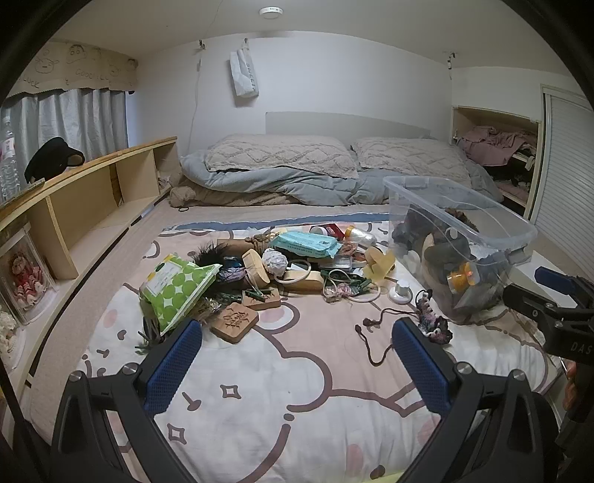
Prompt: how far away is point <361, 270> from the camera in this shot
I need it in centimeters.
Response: Point <361, 270> appears at a camera distance of 50.5 centimeters.

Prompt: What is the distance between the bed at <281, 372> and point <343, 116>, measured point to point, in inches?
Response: Taking depth into account, the bed at <281, 372> and point <343, 116> are 55.1 inches apart.

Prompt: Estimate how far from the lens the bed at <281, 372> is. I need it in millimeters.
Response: Relative to the camera, the bed at <281, 372> sits at a depth of 309 millimeters.

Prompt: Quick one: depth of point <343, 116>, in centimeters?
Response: Point <343, 116> is at a depth of 120.0 centimeters.

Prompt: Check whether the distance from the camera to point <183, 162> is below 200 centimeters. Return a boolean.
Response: true

